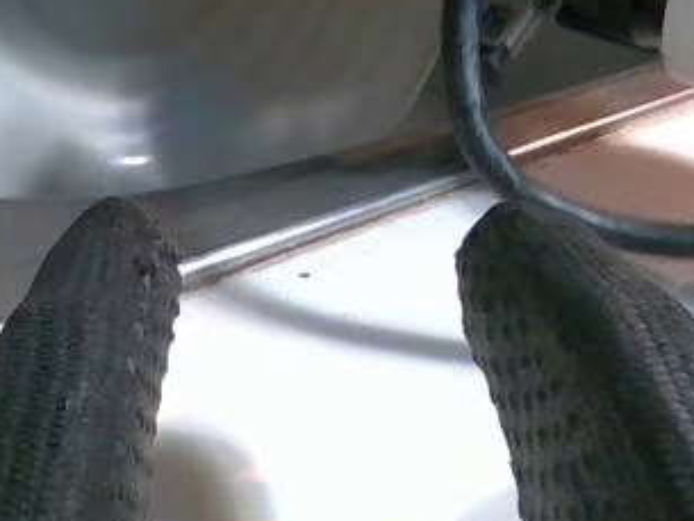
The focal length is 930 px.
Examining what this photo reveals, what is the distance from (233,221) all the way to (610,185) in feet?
0.343

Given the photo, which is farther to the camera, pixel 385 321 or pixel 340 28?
pixel 340 28

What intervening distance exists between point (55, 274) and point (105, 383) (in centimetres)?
1.7

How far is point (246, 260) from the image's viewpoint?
7.51 inches

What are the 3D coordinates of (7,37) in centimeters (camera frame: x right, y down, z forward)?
(-9.7, -6.3, 25.0)

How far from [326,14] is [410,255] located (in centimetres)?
10.2

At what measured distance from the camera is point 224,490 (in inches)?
5.77

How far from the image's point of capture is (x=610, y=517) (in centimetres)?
6.9

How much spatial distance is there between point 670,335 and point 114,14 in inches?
8.96

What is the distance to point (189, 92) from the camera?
284 mm

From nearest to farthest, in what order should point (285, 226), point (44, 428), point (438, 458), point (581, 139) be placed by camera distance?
point (44, 428)
point (438, 458)
point (285, 226)
point (581, 139)

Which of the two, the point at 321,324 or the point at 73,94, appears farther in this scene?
the point at 73,94

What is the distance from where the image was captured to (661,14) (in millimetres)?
192

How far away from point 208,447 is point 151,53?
0.531 feet

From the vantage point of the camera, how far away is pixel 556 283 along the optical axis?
0.084 metres

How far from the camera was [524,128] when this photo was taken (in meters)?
0.249

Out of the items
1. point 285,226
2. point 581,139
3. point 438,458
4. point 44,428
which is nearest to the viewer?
point 44,428

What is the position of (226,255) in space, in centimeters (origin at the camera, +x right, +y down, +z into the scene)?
(-2.5, -0.1, 18.8)

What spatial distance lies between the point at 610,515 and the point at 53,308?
0.046 metres

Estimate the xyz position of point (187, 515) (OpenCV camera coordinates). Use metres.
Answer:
(-0.025, 0.039, 0.141)

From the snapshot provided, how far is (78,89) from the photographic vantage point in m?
0.272

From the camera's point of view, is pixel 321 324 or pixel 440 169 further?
pixel 440 169

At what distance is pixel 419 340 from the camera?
183 millimetres
